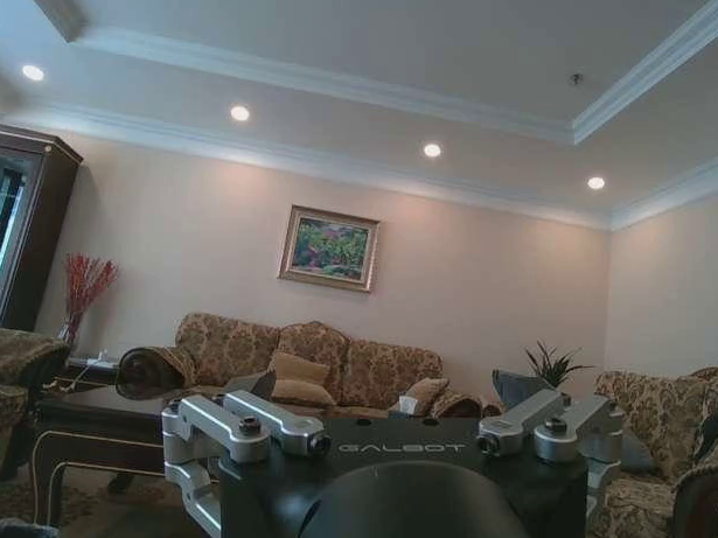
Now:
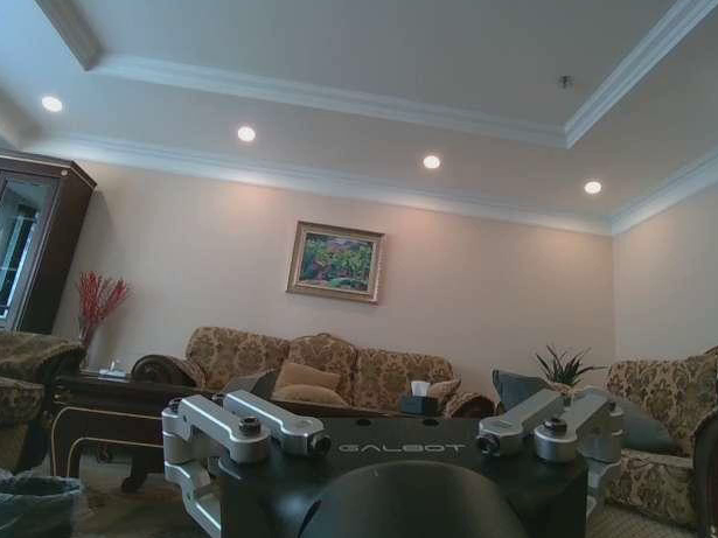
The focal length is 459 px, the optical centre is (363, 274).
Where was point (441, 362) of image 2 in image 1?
[432, 356]
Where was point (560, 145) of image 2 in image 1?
[567, 141]
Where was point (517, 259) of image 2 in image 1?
[514, 252]
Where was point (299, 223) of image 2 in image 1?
[293, 207]
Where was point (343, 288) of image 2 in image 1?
[336, 276]
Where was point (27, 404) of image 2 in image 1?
[10, 411]
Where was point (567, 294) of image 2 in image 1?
[562, 289]
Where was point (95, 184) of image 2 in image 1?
[81, 159]
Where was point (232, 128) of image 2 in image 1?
[226, 107]
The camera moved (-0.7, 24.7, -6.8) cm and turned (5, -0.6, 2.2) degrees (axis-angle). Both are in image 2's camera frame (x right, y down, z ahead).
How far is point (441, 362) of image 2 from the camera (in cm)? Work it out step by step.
In image 1: (432, 356)
Lens distortion: small
Without the rotation = (432, 356) rotated by (-5, 0.6, -2.2) degrees = (442, 395)
Disparity in y = 395 - 362 = 33 px
Pixels from centre = 395 - 274 = 121 px
Depth = (focal length · move down - pixels from centre · move ahead) / disparity = (459 · 24.7 - 121 · (-6.8)) / 33 = (11337.3 - (-822.8)) / 33 = 12160.1 / 33 = 368.5 cm
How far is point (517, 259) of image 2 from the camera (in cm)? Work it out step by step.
In image 1: (514, 252)
Lens distortion: small
Without the rotation = (514, 252) rotated by (-5, 0.6, -2.2) degrees = (519, 286)
Disparity in y = 286 - 259 = 27 px
Pixels from centre = 286 - 274 = 12 px
Depth = (focal length · move down - pixels from centre · move ahead) / disparity = (459 · 24.7 - 12 · (-6.8)) / 27 = (11337.3 - (-81.6)) / 27 = 11418.9 / 27 = 422.9 cm
